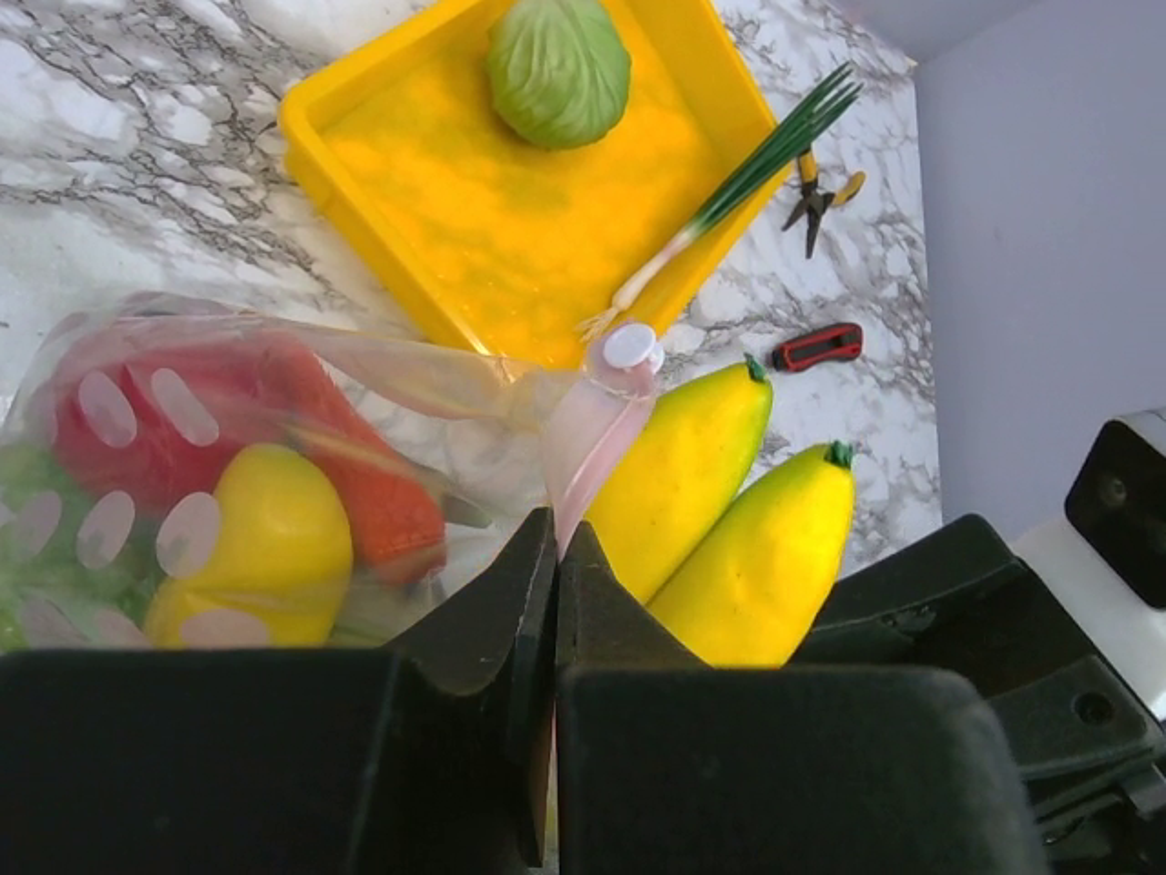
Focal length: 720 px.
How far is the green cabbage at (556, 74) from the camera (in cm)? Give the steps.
Physical size ≈ 9.4 cm
Opposite edges: (489, 74), (629, 74)
Apparent size = 629 - 489 = 140 px
Depth = focal length × physical size / apparent size = 720 × 9.4 / 140 = 48.3 cm
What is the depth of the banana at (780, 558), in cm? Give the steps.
Physical size ≈ 2.8 cm
Opposite edges: (727, 513), (826, 596)
Apparent size = √((826 - 727)² + (596 - 513)²) = 129 px
Depth = focal length × physical size / apparent size = 720 × 2.8 / 129 = 15.6 cm
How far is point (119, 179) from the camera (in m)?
0.360
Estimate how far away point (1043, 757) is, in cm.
16.8
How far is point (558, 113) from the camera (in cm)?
45.7
